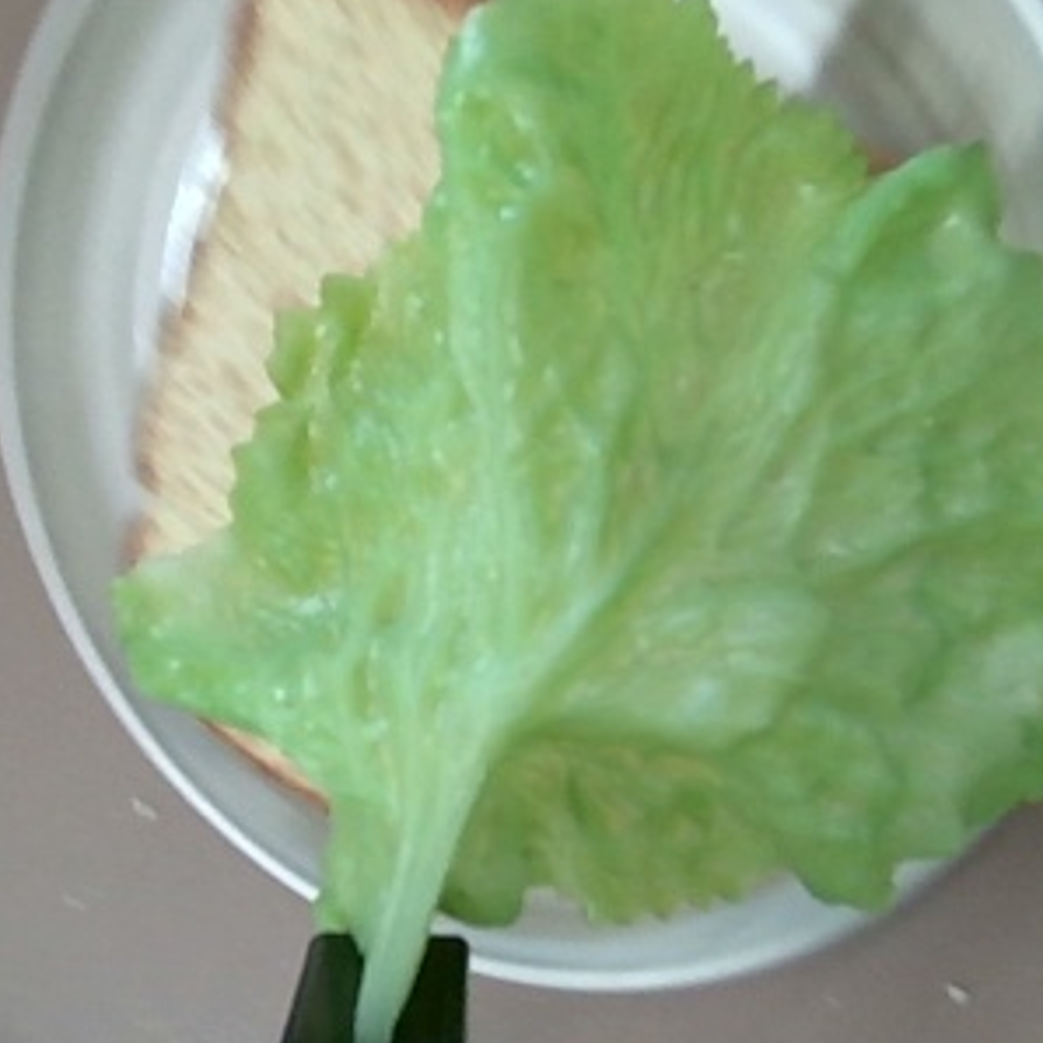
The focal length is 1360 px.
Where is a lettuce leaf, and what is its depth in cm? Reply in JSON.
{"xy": [642, 575], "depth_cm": 13.3}
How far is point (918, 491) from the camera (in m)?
0.14
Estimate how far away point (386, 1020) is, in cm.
13.6
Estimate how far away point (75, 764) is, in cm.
31.5
